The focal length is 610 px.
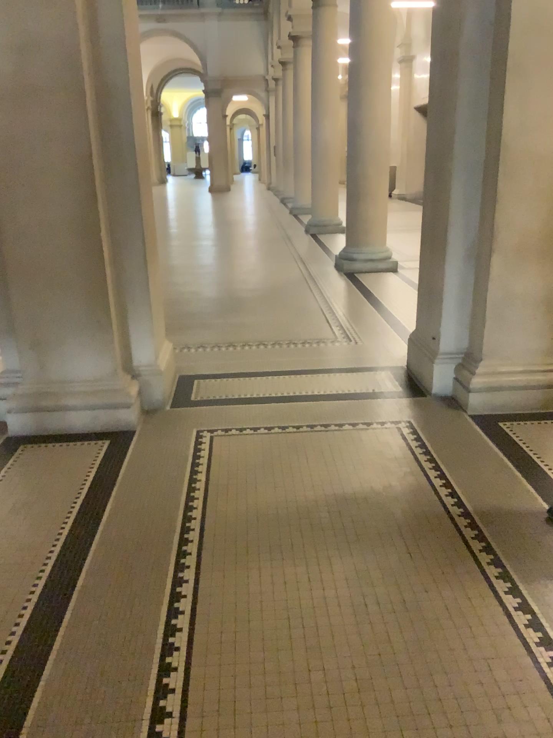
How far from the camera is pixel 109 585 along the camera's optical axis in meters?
2.19

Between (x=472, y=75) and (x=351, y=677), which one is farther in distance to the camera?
(x=472, y=75)

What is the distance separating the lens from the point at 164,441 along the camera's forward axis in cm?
333

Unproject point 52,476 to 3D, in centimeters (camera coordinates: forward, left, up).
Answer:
(298, 108, -56)

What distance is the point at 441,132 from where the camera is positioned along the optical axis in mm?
3666

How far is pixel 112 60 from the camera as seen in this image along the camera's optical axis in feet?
10.7

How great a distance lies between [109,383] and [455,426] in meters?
1.94

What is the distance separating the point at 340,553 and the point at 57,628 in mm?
1024

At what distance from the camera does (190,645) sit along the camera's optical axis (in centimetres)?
192

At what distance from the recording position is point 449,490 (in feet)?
8.96

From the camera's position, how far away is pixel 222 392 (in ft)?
13.0

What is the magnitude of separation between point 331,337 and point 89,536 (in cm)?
292

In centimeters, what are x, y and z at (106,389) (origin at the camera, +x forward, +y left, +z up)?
(347, 95, -16)

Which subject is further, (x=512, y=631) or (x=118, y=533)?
(x=118, y=533)

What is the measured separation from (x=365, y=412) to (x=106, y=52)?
2419 mm

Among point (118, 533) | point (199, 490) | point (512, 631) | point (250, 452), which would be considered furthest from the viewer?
point (250, 452)

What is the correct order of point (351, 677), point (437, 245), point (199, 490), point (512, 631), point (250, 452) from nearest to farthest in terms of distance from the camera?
point (351, 677)
point (512, 631)
point (199, 490)
point (250, 452)
point (437, 245)

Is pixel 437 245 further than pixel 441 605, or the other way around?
pixel 437 245

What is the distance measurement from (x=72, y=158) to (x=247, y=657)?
2.52 meters

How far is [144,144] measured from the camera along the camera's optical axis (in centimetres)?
368

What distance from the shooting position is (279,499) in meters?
2.73

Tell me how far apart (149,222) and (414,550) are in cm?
252

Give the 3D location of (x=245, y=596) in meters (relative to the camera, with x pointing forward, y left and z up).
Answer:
(2.13, 0.11, -0.82)
